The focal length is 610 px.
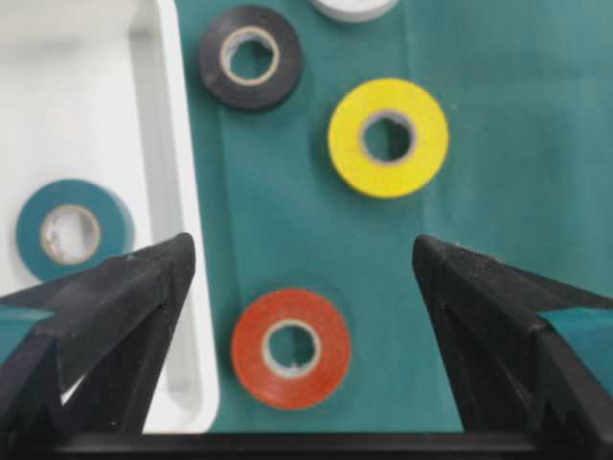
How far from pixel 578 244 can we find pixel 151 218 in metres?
0.282

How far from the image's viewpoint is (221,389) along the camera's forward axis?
1.326 feet

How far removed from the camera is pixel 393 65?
16.08 inches

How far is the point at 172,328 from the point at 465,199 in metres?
0.292

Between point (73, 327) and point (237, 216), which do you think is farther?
point (237, 216)

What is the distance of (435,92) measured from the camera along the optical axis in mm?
406

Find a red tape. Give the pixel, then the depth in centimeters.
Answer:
(290, 349), 40.2 centimeters

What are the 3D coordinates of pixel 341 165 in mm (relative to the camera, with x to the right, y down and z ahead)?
(25, -38, 389)

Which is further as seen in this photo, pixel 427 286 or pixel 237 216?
pixel 237 216

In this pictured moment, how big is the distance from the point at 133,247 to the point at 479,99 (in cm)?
25.0

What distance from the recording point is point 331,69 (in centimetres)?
41.0

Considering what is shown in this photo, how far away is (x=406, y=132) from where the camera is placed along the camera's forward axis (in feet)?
1.325

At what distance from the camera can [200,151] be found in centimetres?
41.2

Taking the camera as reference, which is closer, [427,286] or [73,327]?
[73,327]

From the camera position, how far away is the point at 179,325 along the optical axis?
16.08 inches

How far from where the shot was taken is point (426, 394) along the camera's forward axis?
1.308 ft

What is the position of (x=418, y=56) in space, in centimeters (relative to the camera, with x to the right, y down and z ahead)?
(7.7, -11.3, 40.8)

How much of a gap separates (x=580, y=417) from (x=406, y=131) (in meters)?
0.331
